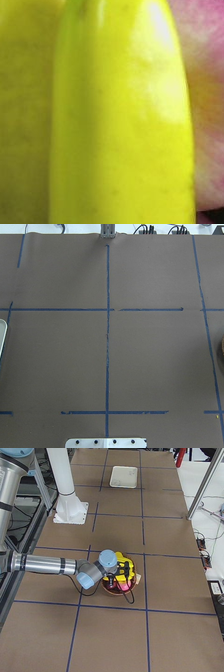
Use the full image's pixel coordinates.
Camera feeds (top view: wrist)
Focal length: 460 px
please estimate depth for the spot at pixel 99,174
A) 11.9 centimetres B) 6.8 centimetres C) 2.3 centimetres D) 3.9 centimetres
A
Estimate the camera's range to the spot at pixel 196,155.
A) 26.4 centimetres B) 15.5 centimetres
B
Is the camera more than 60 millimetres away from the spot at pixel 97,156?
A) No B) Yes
B
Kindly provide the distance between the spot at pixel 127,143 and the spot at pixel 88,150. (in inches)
0.4 inches
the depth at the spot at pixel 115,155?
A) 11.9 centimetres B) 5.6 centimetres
A
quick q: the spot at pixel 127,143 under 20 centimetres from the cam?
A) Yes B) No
A
